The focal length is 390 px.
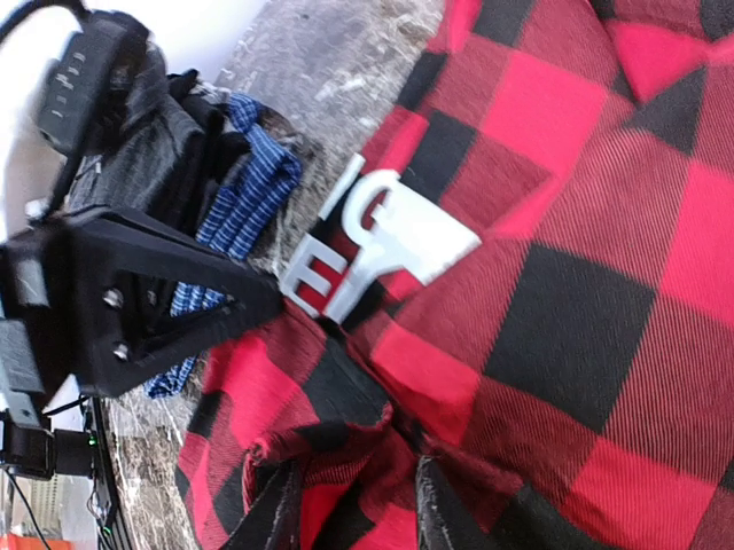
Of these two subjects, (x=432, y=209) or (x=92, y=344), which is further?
(x=432, y=209)

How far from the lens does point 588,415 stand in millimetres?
83

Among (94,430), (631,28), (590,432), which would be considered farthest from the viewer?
(94,430)

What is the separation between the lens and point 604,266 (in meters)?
0.09

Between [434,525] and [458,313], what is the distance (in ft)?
0.21

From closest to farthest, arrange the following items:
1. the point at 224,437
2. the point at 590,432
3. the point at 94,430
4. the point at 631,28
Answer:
the point at 590,432, the point at 631,28, the point at 224,437, the point at 94,430

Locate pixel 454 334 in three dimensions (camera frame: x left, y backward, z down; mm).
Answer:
(-29, -113, 17)

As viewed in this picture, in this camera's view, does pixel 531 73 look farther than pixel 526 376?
Yes

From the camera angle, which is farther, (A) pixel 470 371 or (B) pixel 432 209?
(B) pixel 432 209

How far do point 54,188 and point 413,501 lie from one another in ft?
0.55

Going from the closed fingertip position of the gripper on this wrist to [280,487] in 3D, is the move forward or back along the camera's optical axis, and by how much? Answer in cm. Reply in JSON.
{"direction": "back", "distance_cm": 1.7}

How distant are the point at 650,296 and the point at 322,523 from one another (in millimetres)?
122

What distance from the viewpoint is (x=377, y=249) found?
16.6 centimetres

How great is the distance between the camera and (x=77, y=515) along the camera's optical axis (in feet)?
1.59

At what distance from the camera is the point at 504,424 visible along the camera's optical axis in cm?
9.8

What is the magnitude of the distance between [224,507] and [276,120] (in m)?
0.26

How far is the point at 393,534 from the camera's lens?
0.342 feet

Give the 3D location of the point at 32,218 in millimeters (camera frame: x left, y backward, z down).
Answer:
(123, -112, -22)

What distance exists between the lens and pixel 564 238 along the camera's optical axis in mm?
95

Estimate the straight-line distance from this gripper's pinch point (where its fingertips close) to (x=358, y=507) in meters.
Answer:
0.03

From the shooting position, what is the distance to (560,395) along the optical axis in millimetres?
90

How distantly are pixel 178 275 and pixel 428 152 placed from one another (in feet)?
0.35

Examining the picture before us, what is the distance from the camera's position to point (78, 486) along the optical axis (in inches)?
19.15

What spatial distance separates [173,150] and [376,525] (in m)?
0.22

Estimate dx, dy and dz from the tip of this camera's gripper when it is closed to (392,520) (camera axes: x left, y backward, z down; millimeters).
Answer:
(-11, -13, 25)

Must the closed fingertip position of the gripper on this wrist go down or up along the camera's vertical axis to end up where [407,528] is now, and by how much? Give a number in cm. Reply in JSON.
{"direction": "down", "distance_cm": 2.6}

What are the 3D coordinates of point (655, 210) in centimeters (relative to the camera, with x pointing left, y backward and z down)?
(-7.9, -8.2, -1.7)
